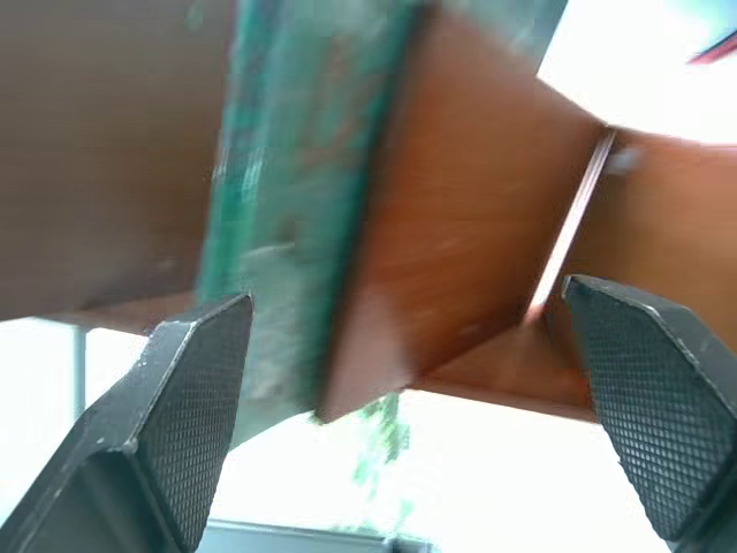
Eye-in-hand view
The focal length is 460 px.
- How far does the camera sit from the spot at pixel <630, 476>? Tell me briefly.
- The camera is 8.4 cm from the spot at pixel <630, 476>.
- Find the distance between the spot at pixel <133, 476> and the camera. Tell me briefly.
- About 6.0 cm.
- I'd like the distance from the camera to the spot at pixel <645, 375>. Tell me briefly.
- About 7.7 cm.
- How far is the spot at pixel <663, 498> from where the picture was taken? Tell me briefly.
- Around 7.4 cm.
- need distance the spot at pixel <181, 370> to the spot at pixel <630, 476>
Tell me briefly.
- About 8.2 cm, straight-line.
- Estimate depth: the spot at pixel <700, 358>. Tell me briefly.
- Close to 6.7 cm.
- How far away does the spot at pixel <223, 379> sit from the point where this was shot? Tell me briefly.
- That's 8.5 cm.
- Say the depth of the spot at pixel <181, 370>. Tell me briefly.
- I'd say 6.8 cm.
